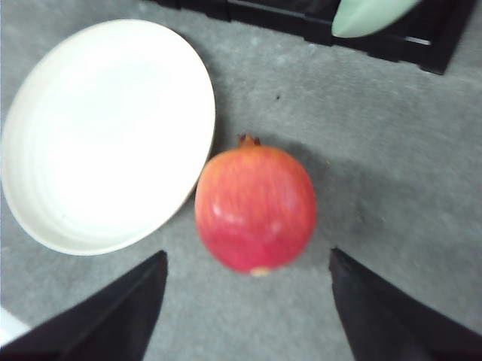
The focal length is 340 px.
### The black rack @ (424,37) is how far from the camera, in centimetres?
Looks like 23.1 centimetres.

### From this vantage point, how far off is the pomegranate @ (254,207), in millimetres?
Estimated at 185 millimetres.

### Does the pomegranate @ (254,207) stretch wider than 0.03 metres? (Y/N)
Y

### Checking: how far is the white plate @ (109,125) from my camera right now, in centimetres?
Estimated at 30.8 centimetres.

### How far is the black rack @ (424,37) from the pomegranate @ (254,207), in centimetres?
Looks like 16.6 centimetres.

